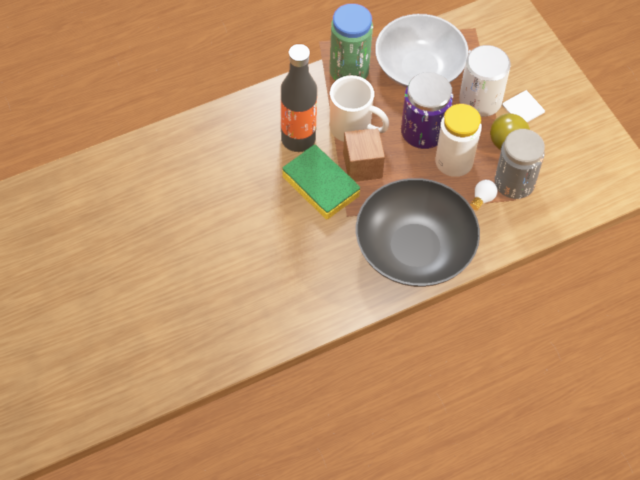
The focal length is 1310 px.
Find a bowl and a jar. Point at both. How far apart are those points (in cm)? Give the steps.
Bowl: pixel (417, 232), depth ≈ 214.1 cm
Jar: pixel (458, 140), depth ≈ 210.6 cm
Offset across the image ≈ 16.0 cm
Depth offset = 214.1 - 210.6 = 3.5 cm
Total distance = sqrt(offset across the image^2 + depth offset^2) = sqrt(16.0^2 + 3.5^2) = 16.4 cm
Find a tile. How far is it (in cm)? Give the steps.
Position in the image: (524, 106)
Edges: (514, 97), (533, 118)
Apparent size = sqrt((533 - 514)^2 + (118 - 97)^2) = 28 px
Real size ≈ 5.0 cm
Depth = focal length * real size / apparent size = 1310 * 5.0 / 28 = 233.9 cm
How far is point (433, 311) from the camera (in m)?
3.11
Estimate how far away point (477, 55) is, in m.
2.19
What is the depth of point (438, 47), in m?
2.33
